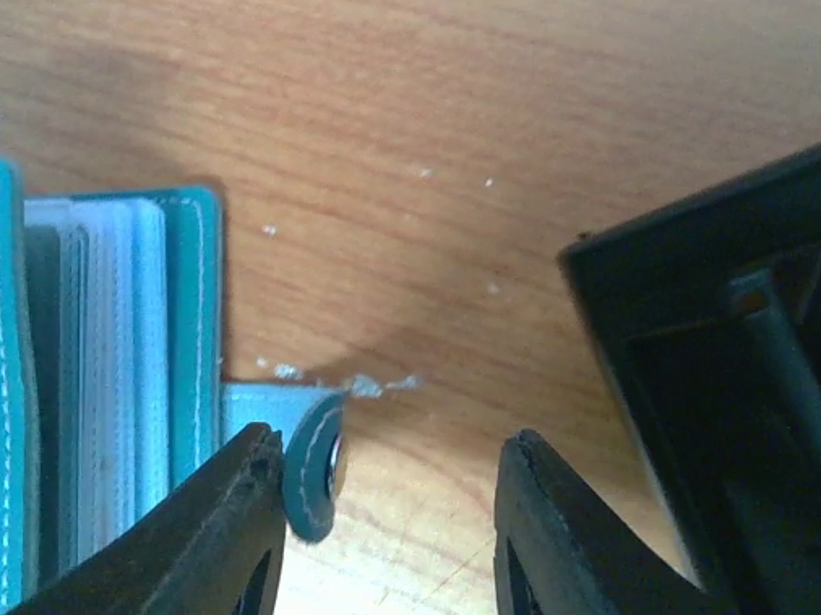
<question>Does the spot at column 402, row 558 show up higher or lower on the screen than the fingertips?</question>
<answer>lower</answer>
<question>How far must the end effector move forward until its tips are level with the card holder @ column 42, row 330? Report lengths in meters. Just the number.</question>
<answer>0.029</answer>
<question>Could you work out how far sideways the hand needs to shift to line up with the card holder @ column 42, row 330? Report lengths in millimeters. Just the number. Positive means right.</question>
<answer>-68</answer>
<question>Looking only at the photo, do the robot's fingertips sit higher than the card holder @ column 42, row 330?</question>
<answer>no</answer>
